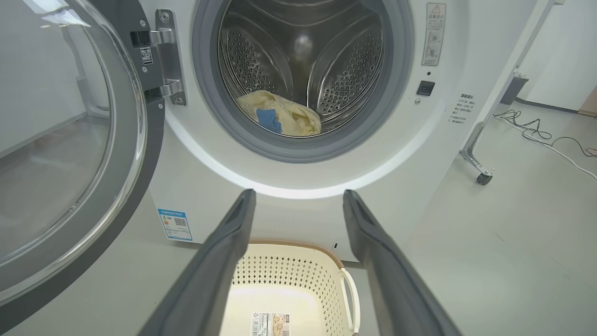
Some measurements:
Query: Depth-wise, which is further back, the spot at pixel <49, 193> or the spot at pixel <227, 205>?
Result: spot at pixel <227, 205>
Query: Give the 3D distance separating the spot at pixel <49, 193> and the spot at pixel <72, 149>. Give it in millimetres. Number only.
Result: 52
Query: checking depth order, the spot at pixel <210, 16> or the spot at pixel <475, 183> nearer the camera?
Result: spot at pixel <210, 16>
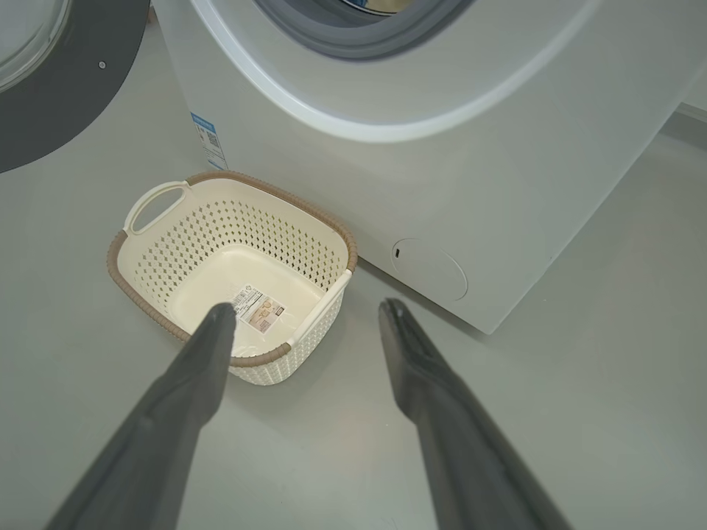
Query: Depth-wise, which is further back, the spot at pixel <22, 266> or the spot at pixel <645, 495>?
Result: spot at pixel <22, 266>
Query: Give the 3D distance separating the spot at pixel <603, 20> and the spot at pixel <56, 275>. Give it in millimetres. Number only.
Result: 759
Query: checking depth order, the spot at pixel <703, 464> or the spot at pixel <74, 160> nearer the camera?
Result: spot at pixel <703, 464>
